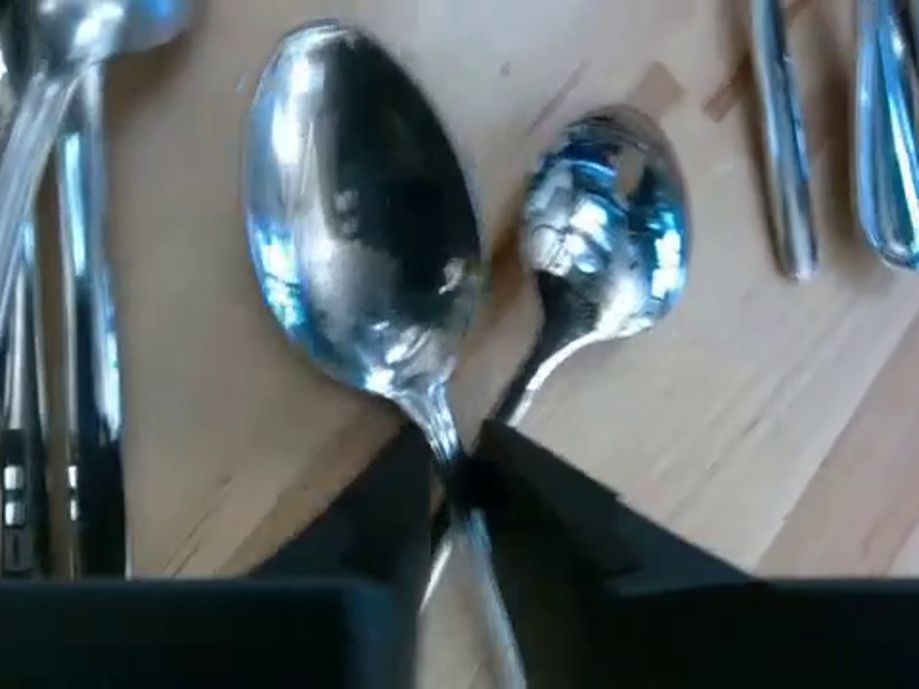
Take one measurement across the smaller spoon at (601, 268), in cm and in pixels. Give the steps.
Physical size ≈ 3.2 cm
Endpoints: (525, 260), (685, 278)
Size in pixels = √((685 − 525)² + (278 − 260)²) = 161 px
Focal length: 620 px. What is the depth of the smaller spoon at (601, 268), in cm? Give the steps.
Depth = focal length × physical size / size in pixels = 620 × 3.2 / 161 = 12.3 cm
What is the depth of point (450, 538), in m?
0.112
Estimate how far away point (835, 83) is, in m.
0.136
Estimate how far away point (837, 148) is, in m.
0.136
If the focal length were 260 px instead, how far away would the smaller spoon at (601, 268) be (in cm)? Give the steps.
Depth = focal length × physical size / size in pixels = 260 × 3.2 / 161 = 5.2 cm
